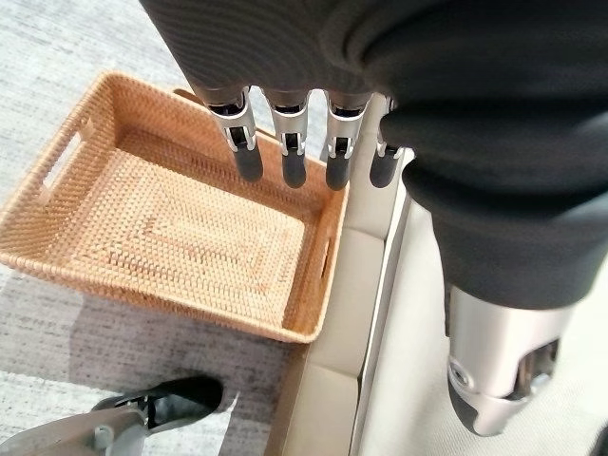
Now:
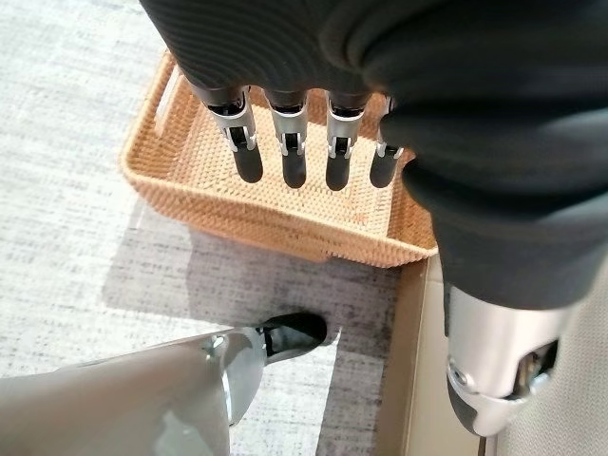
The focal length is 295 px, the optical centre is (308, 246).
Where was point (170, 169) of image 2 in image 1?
[59, 229]
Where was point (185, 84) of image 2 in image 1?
[86, 149]
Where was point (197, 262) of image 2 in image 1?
[86, 319]
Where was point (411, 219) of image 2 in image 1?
[306, 296]
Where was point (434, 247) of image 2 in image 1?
[314, 333]
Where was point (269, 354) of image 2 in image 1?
[151, 427]
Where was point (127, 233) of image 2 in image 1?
[10, 283]
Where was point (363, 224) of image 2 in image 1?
[264, 294]
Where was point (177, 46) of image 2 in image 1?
on the gripper
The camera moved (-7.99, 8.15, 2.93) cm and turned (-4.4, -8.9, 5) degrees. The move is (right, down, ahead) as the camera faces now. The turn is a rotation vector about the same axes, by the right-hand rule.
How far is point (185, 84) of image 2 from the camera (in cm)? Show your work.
Match in image 1: (86, 149)
Lens distortion: small
Without the rotation = (86, 149) rotated by (4.4, 8.9, -5) degrees = (139, 151)
Parallax in y = 151 − 84 = 67 px
Pixels from centre = 151 − 246 = -95 px
Depth = (focal length × move down − pixels from centre × move ahead) / parallax = (295 × 8.15 − (-95) × 2.93) / 67 = (2404.25 − (-278.35)) / 67 = 2682.6 / 67 = 40.0 cm
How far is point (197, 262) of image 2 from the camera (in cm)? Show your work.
Match in image 1: (86, 319)
Lens distortion: small
Without the rotation = (86, 319) rotated by (4.4, 8.9, -5) degrees = (159, 305)
Parallax in y = 305 − 262 = 43 px
Pixels from centre = 305 − 246 = 59 px
Depth = (focal length × move down − pixels from centre × move ahead) / parallax = (295 × 8.15 − 59 × 2.93) / 43 = (2404.25 − 172.87) / 43 = 2231.38 / 43 = 51.9 cm
